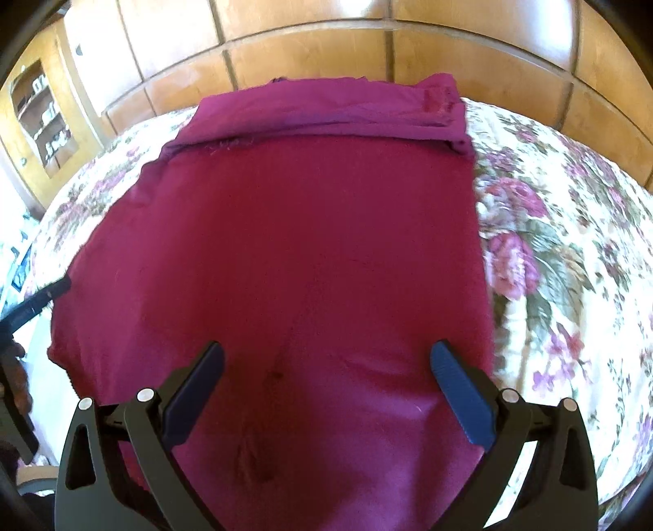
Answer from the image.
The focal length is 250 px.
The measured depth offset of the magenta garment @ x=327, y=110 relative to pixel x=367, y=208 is 5.6 cm.
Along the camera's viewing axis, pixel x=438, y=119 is 19.6 cm out.
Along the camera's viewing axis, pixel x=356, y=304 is 13.0 cm out.
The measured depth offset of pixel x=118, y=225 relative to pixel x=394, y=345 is 9.5 cm.
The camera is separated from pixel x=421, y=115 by 20.2 cm.
